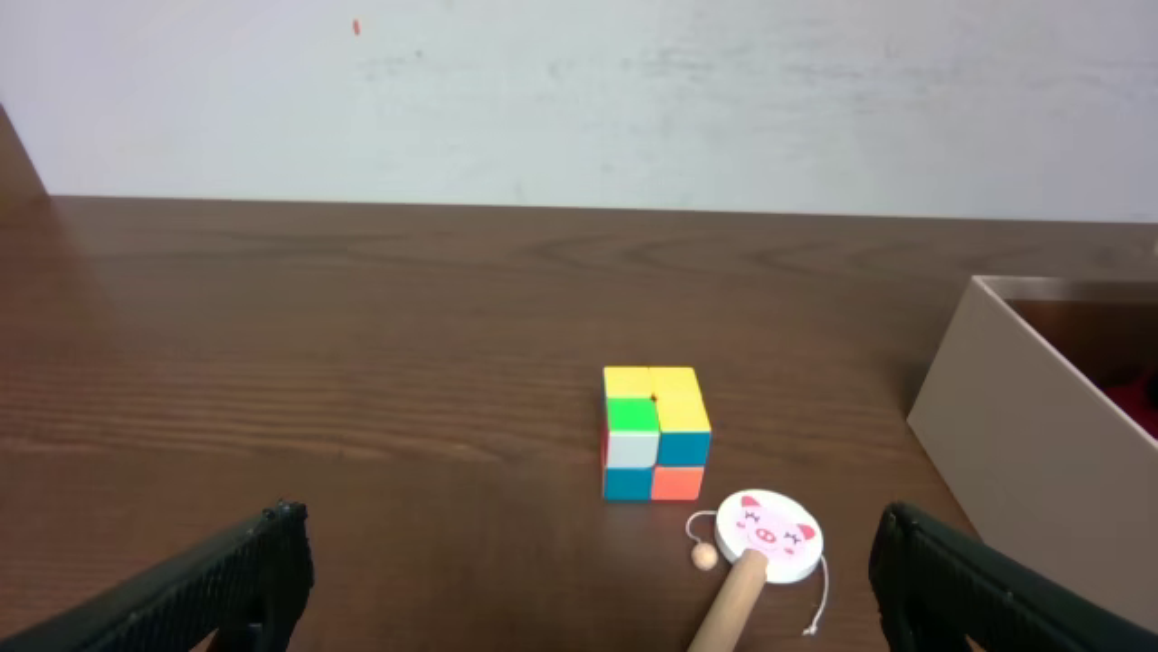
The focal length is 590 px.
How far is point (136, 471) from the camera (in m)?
0.313
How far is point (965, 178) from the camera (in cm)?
59.7
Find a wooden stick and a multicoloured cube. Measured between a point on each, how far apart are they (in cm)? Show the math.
Wooden stick: pixel (726, 618), depth ≈ 24.2 cm
Multicoloured cube: pixel (657, 433), depth ≈ 27.9 cm
Gap across the image ≈ 7.4 cm
Depth gap = 27.9 − 24.2 = 3.7 cm
Distance = √(gap across the image² + depth gap²) = √(7.4² + 3.7²) = 8.3 cm
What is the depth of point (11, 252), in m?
0.509
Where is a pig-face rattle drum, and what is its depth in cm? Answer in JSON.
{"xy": [769, 536], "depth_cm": 27.7}
